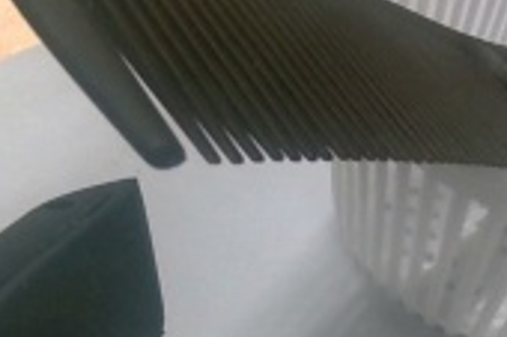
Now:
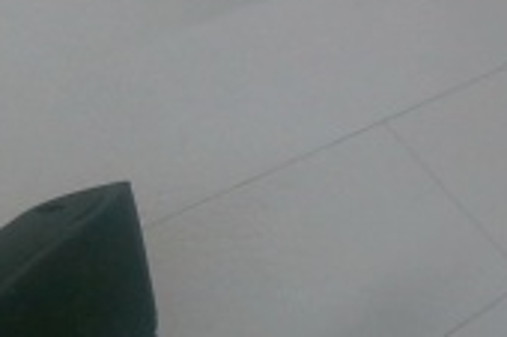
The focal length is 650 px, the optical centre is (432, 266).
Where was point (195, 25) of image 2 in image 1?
out of view
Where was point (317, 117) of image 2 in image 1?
out of view
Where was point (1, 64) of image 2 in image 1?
out of view
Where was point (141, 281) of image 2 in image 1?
on the gripper
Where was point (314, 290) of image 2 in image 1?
out of view
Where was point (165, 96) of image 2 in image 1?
out of view
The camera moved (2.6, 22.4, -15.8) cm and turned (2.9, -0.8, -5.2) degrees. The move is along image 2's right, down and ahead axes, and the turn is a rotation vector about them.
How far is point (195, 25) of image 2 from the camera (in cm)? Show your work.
In image 1: out of view, so can't triangulate
Depth by eye ~ 28.6 cm
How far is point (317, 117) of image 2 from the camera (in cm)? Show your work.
In image 1: out of view, so can't triangulate
Depth by eye ~ 27.0 cm
